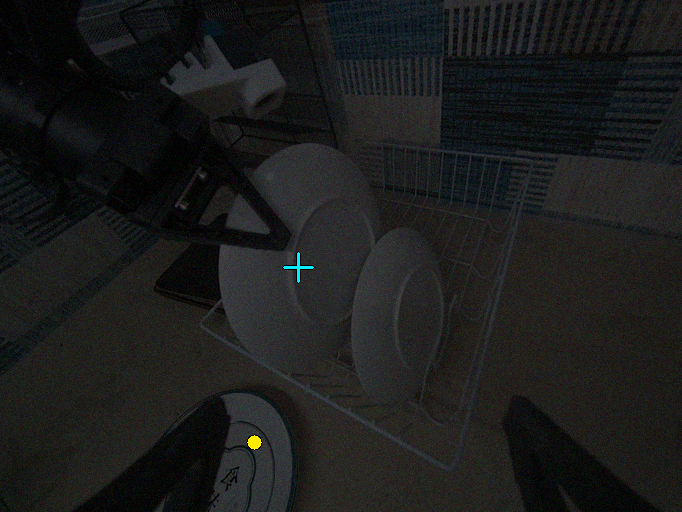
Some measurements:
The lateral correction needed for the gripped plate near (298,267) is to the left.
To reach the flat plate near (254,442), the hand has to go left.
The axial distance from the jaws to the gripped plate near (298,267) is 0.145 m.
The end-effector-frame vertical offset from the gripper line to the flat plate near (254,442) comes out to 0.278 m down.
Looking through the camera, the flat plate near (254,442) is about 0.364 m away.
